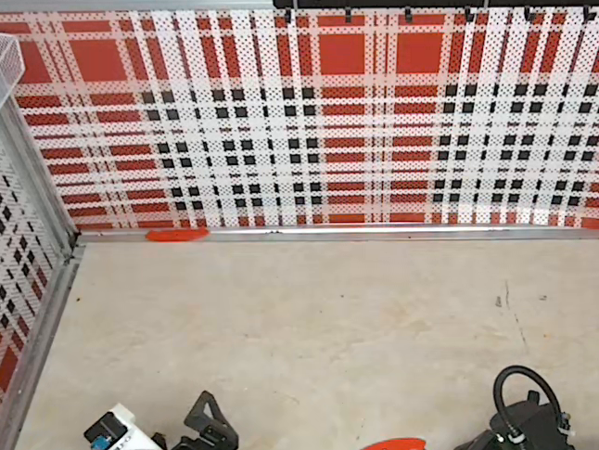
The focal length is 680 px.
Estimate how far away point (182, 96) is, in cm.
107.6
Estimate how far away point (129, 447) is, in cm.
74.8
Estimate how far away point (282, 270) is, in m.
1.207
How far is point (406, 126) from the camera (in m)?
1.138
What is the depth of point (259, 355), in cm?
108.8
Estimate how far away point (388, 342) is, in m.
1.100
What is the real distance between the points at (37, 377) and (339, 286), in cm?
50.5
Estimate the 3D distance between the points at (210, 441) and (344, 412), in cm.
27.7
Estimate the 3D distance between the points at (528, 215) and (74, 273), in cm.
84.1
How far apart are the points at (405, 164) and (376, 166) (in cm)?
5.1
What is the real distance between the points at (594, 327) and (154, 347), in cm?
71.7
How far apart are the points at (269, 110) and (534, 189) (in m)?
0.500
